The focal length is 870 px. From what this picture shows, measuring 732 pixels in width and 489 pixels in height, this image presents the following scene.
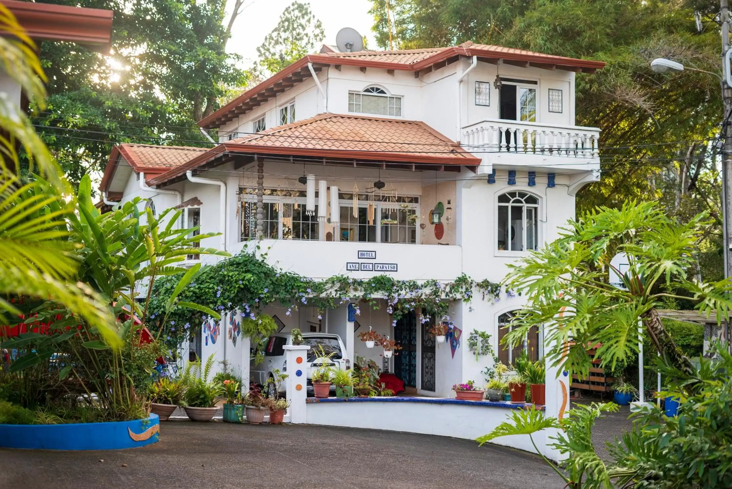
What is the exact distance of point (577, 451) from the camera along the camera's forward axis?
288 inches

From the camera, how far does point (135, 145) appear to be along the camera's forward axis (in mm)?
27344

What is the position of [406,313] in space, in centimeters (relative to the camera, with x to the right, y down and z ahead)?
(112, 191, 2412)

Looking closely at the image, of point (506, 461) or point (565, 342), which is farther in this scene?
point (506, 461)

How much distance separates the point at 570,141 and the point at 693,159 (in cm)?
1092

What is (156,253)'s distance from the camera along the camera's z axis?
35.4 ft

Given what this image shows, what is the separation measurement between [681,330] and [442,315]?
6.22 m

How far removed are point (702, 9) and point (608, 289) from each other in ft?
79.2

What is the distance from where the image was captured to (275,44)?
160 ft

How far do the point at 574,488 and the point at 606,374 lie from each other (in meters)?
16.1

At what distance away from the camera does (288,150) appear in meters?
20.5

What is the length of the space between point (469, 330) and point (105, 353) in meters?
12.9

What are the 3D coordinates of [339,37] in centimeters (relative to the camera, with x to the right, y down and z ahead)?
(-85, -663, 2797)

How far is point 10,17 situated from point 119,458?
26.3 ft

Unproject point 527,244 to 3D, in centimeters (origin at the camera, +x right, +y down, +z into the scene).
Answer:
(435, 0, 2353)

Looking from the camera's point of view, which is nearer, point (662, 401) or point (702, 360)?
point (702, 360)

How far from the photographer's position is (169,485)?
9.03 metres

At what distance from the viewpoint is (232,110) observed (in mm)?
28484

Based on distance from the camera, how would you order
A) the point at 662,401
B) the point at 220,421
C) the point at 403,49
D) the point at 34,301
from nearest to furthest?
1. the point at 34,301
2. the point at 220,421
3. the point at 662,401
4. the point at 403,49

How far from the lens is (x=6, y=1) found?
28.6ft

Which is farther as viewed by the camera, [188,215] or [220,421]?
[188,215]

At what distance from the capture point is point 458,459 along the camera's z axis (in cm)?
1305

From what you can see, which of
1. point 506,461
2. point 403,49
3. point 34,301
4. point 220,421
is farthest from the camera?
point 403,49
